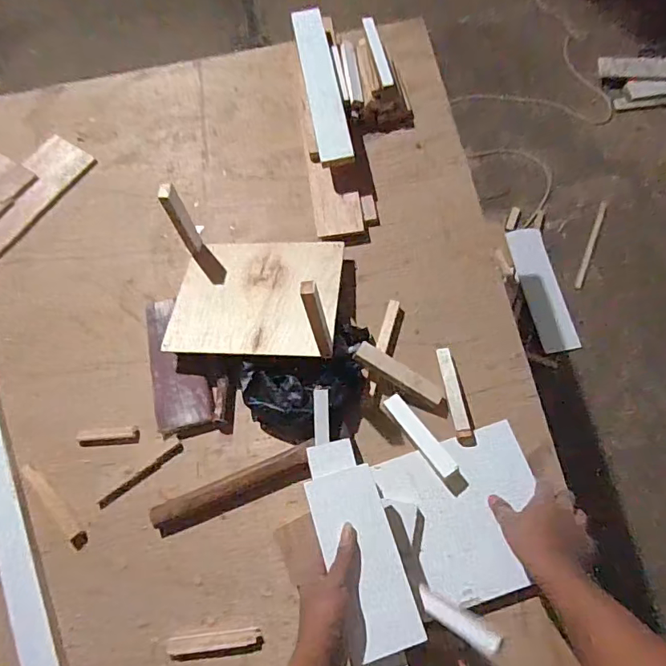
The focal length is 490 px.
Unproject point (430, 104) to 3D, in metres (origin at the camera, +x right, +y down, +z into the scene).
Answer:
(0.185, -0.431, 0.931)

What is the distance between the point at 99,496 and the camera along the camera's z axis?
730mm

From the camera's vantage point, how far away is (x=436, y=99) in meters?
0.934

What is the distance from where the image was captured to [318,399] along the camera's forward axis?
2.263 feet

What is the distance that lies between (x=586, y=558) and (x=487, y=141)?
4.871 ft

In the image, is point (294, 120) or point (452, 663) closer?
point (452, 663)

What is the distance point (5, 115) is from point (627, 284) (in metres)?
1.652

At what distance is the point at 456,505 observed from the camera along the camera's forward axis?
0.663 m

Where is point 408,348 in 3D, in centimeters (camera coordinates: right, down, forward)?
(11.9, 2.5, 77.4)

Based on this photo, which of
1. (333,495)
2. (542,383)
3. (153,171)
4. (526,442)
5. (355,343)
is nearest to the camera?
(333,495)

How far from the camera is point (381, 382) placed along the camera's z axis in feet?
2.444

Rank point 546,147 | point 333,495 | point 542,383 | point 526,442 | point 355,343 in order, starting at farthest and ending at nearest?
point 546,147 → point 542,383 → point 355,343 → point 526,442 → point 333,495

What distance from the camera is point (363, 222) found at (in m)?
0.845

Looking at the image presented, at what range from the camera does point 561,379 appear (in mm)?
1420

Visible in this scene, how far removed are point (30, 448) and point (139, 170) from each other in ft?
1.719

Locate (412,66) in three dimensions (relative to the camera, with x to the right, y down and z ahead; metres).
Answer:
(0.154, -0.514, 0.953)

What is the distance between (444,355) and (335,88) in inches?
20.22

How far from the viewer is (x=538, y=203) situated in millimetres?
1624

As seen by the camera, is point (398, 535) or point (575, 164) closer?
point (398, 535)

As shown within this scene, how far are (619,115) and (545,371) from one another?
99.9cm

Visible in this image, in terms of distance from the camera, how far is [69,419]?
769mm

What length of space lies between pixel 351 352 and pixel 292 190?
0.342 meters
